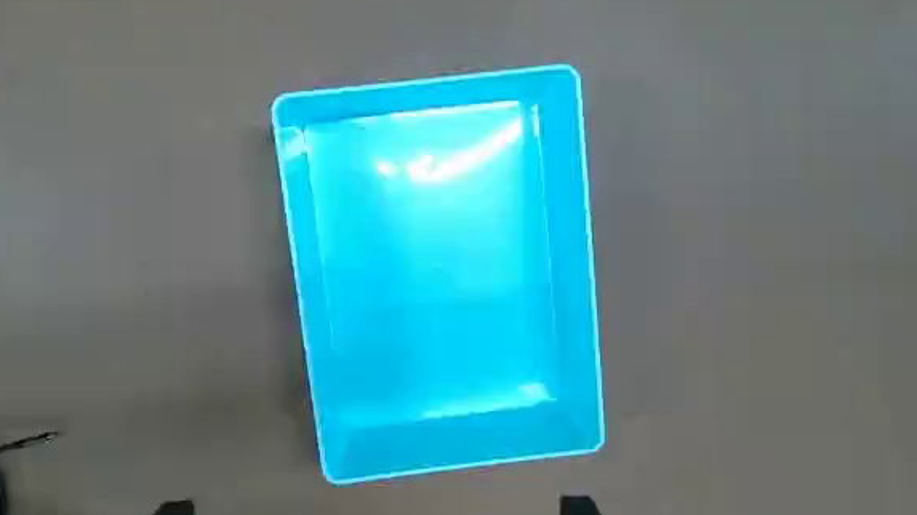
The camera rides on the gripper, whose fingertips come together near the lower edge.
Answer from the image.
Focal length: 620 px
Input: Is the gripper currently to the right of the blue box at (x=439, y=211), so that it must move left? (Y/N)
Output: N.
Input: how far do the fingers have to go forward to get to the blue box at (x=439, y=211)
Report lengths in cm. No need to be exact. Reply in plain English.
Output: The fingertips would come level with the blue box at (x=439, y=211) after a forward move of 44 cm.
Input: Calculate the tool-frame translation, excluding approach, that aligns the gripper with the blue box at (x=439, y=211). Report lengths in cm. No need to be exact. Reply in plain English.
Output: To line the gripper up with the blue box at (x=439, y=211) in its own frame, it should move 3 cm to the right and 7 cm up.
